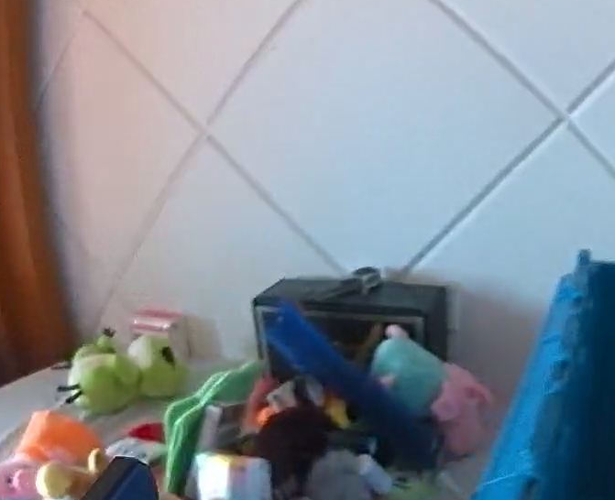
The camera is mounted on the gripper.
Can you see whether the point at x=54, y=121 or the point at x=461, y=190 is farther from the camera?

The point at x=54, y=121

The point at x=399, y=76 and the point at x=216, y=211: which one is nearer to the camera?

The point at x=399, y=76

Please tell me whether the point at x=551, y=150 or the point at x=338, y=458 is farther from the camera.

The point at x=551, y=150

how far between the point at x=399, y=76 and the point at x=338, y=458
(Unit: cm)

Roughly 54.2 centimeters

I want to know how far the point at x=591, y=92 is from the camera. (Unit: cm)

Roughly 68.8 centimeters

Could you tell me how far apart the point at x=216, y=211 and the point at x=551, y=150 really are in cm?

Roughly 57.0 centimeters

Let me check the distance from the point at x=591, y=92 to the point at x=461, y=190. (Unit: cm)

Roughly 24.0 centimeters

